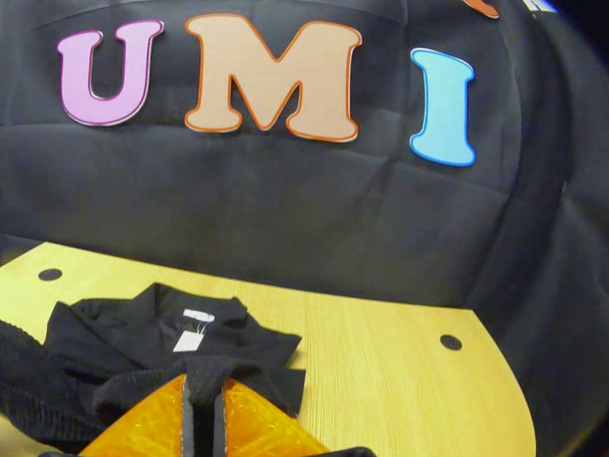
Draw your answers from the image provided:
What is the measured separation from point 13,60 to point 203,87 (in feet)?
1.887

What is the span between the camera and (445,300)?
72.1cm

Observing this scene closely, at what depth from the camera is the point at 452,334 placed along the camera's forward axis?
587 mm

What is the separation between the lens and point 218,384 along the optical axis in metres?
0.115

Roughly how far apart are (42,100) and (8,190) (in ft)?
0.993

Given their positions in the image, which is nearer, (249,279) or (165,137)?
(165,137)

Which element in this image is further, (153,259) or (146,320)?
(153,259)

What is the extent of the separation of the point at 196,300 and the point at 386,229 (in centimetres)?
42.0

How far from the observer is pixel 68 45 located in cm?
49.9

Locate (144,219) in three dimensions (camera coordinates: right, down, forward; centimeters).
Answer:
(-35.0, -3.0, 63.7)

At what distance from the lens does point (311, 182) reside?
63.4 centimetres

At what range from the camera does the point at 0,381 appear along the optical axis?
0.303 ft

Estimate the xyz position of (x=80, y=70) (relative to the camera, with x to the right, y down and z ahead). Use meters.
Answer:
(-0.470, -0.459, 0.525)

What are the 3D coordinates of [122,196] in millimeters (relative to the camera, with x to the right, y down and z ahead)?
(-396, -93, 618)

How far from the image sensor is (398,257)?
68.5 cm

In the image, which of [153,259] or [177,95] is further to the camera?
[153,259]

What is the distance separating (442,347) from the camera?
0.537 meters

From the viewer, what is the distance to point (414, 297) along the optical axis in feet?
2.334

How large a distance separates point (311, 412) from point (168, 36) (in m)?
0.799

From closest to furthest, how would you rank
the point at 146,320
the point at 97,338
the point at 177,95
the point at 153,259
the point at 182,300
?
the point at 97,338
the point at 146,320
the point at 182,300
the point at 177,95
the point at 153,259

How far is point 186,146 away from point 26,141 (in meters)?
0.447

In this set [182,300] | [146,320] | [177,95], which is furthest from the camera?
[177,95]

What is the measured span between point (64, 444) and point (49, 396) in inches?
1.37
